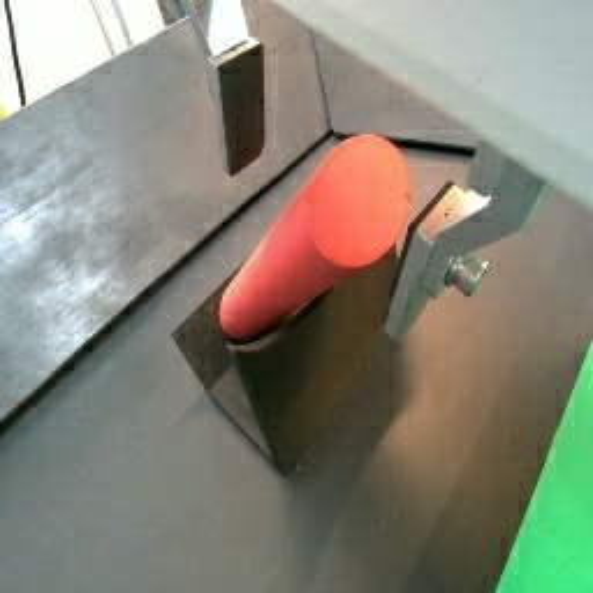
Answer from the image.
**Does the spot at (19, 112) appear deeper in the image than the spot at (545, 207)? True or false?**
True.

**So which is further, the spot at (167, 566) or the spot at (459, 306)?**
spot at (459, 306)

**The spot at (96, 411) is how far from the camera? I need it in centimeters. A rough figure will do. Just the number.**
29

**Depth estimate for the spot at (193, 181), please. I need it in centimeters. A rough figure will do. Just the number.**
40

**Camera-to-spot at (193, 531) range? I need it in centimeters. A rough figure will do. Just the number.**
20

